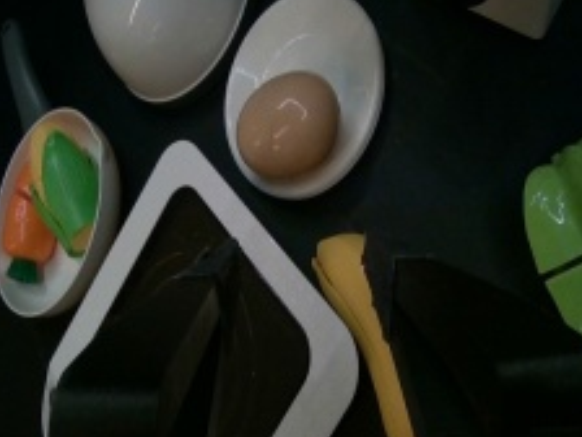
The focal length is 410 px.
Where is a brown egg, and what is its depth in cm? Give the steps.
Pixel: (289, 126)
Edge pixels: (237, 124), (336, 124)
Apparent size = 336 - 237 = 99 px
Real size ≈ 5.3 cm
Depth = focal length * real size / apparent size = 410 * 5.3 / 99 = 21.9 cm
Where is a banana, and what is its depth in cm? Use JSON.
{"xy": [336, 264], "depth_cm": 19.9}
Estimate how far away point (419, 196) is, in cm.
20.5
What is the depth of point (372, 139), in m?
0.222
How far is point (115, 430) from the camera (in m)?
0.070
